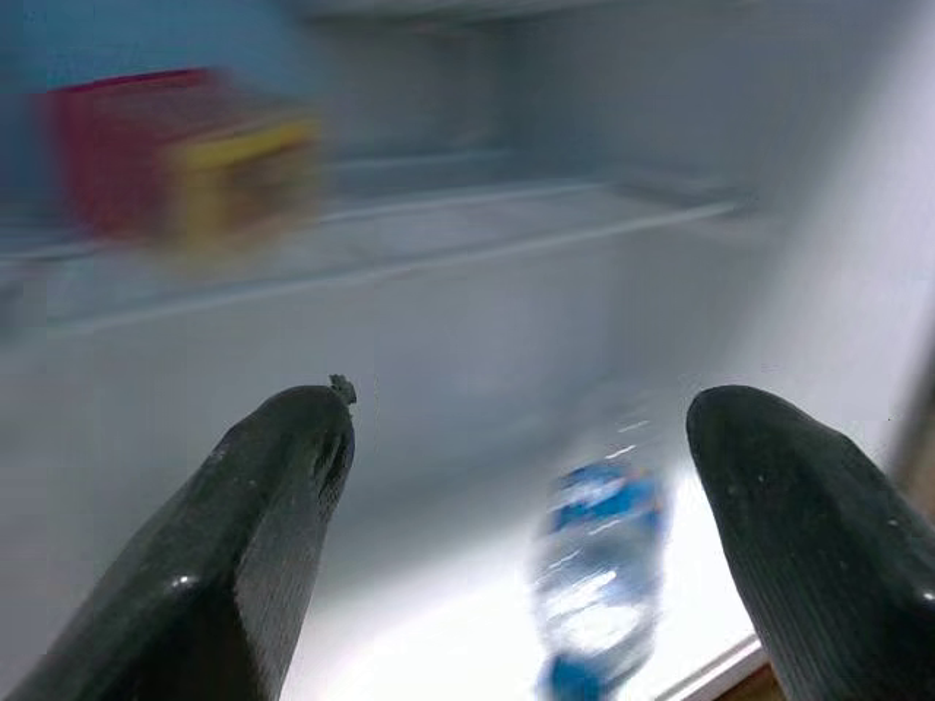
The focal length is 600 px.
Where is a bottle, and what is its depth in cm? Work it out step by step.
Pixel: (598, 577)
Opposite edges: (542, 543), (661, 549)
Span in the image = √((661 - 542)² + (549 - 543)²) = 119 px
Real span ≈ 5.8 cm
Distance = focal length × real span / span in the image = 600 × 5.8 / 119 = 29.2 cm
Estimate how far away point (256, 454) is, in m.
0.07
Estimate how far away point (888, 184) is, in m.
0.24
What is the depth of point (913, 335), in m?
0.24
